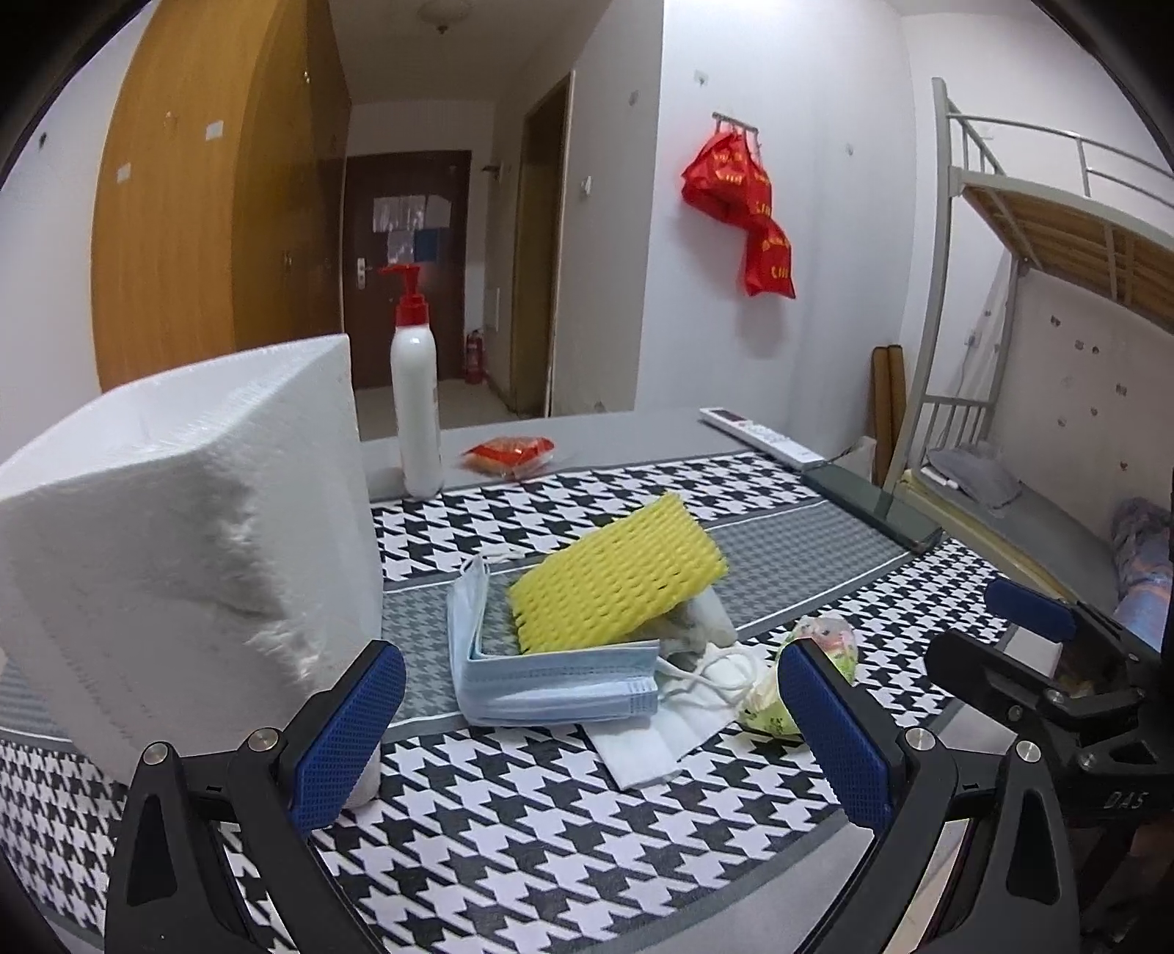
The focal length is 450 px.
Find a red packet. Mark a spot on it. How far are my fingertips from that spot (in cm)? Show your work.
Where the fingertips would meet: pixel (590, 628), depth ≈ 13.1 cm
Red packet: pixel (511, 453), depth ≈ 44.6 cm
Forward = object depth - fingertip depth = 44.6 - 13.1 = 31.5 cm
Right of the fingertips ≈ -8.0 cm
Down from the fingertips ≈ -9.2 cm
Straight-line distance = √(forward² + right² + down²) = √(31.5² + (-8.0)² + (-9.2)²) = 33.8 cm
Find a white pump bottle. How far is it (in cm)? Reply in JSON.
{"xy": [415, 397], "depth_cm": 34.0}
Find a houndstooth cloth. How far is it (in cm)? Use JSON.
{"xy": [514, 830], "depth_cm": 15.3}
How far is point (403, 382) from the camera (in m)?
0.331
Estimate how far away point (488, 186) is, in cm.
295.6
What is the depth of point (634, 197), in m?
1.223
